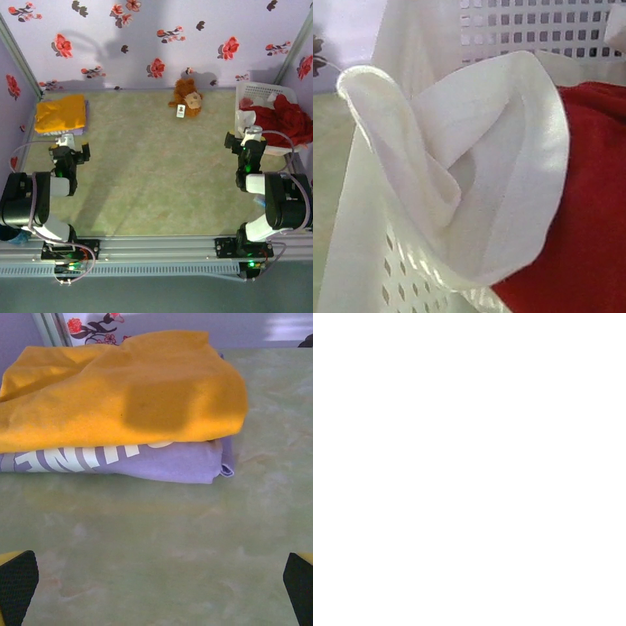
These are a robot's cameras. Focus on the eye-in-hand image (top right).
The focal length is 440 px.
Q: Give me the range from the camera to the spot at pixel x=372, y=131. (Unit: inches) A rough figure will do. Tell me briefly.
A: That's 6 in.
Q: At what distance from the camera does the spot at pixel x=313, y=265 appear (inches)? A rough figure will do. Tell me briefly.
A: The camera is 10 in from the spot at pixel x=313, y=265.
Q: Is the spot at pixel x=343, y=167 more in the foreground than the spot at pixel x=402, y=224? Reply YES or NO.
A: NO.
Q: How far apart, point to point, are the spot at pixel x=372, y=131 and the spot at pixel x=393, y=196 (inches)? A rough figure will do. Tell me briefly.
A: approx 1 in
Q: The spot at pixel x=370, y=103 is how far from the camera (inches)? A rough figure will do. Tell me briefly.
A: The spot at pixel x=370, y=103 sits about 6 in away.
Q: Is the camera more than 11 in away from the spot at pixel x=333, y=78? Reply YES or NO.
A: YES.
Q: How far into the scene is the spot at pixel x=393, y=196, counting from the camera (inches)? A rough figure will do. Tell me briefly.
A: The depth is 6 in.
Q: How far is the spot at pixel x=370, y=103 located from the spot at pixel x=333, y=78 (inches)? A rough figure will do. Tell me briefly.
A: The distance is about 12 in.
